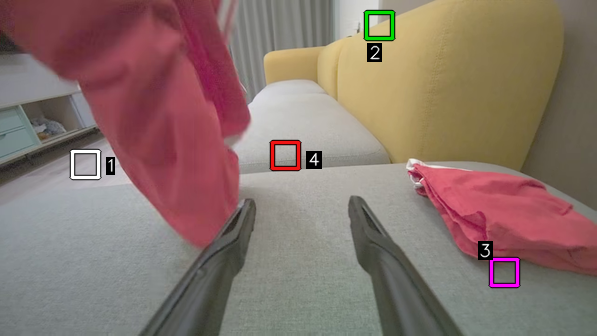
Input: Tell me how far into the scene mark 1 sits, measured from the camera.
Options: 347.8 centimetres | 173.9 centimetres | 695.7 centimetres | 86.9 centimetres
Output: 173.9 centimetres
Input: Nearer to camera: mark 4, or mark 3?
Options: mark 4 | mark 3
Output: mark 3
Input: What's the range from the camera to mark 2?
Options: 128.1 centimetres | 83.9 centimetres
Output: 83.9 centimetres
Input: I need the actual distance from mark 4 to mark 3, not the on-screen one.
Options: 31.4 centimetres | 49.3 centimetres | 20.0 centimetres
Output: 49.3 centimetres
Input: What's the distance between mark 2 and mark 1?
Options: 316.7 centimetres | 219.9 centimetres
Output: 219.9 centimetres
